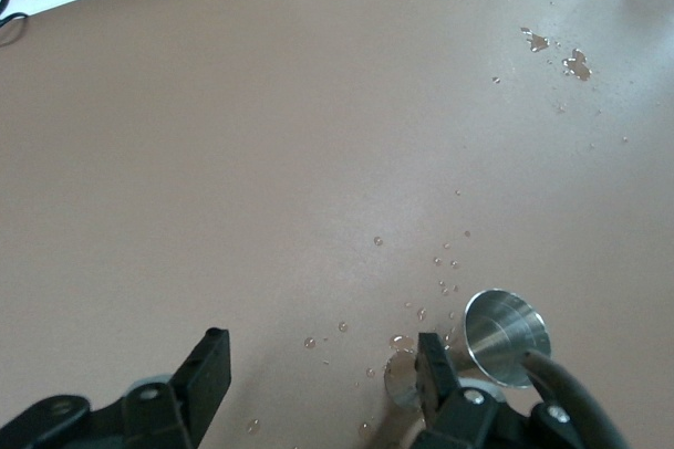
How far must I translate sideways so my jaws align with the jigger at (504, 335) (millimetres)? No need to be exact.
=> right: 91
Along the approach vector, what's the offset from the TCP to the jigger at (504, 335) (millimetres)? No need to be exact.
=> 59
